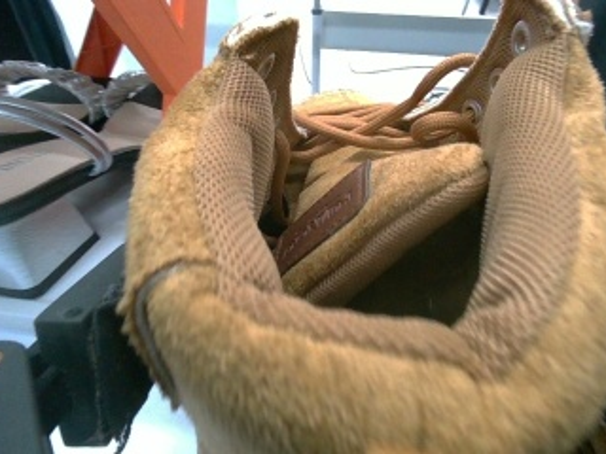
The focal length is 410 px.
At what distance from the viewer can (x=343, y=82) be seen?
197.4 cm

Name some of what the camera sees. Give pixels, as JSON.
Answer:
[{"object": "boot", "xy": [387, 313]}, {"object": "brown tongue label", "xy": [324, 214]}]

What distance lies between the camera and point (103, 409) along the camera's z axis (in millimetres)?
75

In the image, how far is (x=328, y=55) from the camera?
191.9cm

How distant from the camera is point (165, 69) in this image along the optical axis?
18.8 cm

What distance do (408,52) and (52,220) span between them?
162.3 cm

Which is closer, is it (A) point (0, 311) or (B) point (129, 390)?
(B) point (129, 390)

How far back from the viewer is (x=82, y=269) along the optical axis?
21.9 cm

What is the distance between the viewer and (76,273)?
0.218 m

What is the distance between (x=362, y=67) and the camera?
2.025m

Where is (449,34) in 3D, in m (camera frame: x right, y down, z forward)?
(0.547, -0.717, 1.512)

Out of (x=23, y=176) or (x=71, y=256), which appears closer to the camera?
(x=23, y=176)

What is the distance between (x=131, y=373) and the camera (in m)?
0.080

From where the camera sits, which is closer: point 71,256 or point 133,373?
point 133,373

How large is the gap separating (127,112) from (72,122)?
0.135 meters

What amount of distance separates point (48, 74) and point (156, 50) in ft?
0.669

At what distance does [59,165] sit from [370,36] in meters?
1.572

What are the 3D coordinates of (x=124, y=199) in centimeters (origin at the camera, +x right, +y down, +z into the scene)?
(-11.3, -1.7, 26.3)
